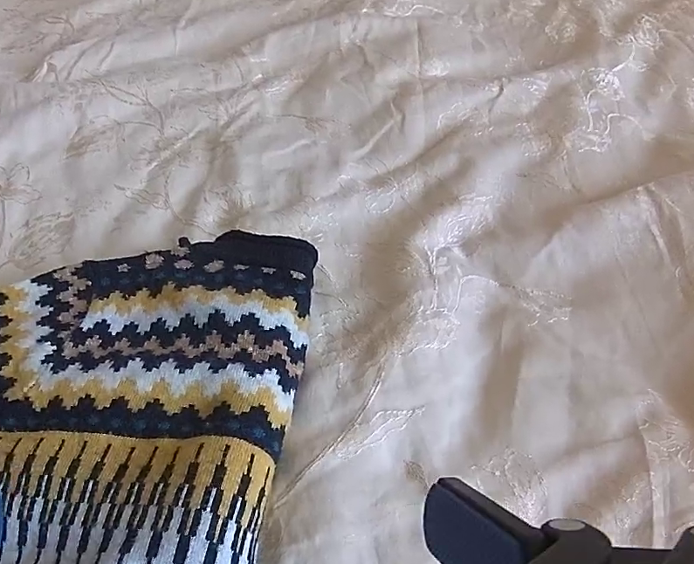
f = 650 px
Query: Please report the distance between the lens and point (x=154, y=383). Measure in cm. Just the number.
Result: 31.9
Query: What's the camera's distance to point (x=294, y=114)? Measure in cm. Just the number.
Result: 54.6
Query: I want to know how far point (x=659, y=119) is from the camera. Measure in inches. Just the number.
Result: 22.2
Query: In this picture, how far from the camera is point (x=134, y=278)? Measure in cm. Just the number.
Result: 37.4
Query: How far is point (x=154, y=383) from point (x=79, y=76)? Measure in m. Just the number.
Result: 0.412
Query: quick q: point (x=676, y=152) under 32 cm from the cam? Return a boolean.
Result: False
